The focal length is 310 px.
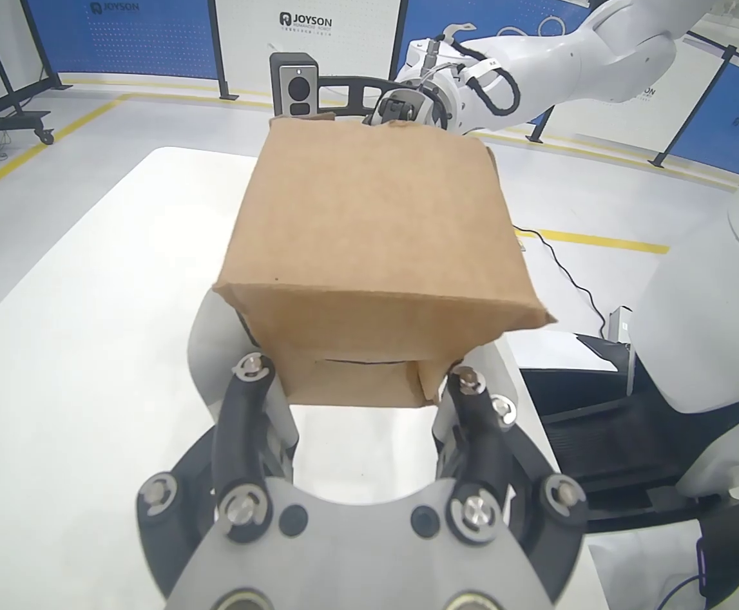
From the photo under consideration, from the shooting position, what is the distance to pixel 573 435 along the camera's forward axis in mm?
649

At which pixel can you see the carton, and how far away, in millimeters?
(369, 228), 77 millimeters

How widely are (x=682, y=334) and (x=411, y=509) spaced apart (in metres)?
0.45

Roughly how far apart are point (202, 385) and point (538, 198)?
2511mm

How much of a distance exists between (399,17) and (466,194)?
307.9cm

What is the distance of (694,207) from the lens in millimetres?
2510

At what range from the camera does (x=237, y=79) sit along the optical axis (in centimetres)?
256.3

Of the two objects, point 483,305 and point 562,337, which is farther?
point 562,337

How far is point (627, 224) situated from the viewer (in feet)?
6.81

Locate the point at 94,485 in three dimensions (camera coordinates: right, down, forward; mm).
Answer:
(-209, 137, 215)

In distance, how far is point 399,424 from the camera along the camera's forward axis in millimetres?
298

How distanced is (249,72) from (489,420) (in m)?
3.34

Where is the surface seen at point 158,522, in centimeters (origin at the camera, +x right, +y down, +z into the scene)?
(-4.6, 4.8, 6.3)

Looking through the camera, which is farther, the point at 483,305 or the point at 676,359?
the point at 676,359

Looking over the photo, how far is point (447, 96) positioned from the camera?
274mm

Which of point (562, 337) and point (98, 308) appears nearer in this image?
point (98, 308)

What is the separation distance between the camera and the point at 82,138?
183.3cm

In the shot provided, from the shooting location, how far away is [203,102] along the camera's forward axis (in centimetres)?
252.7
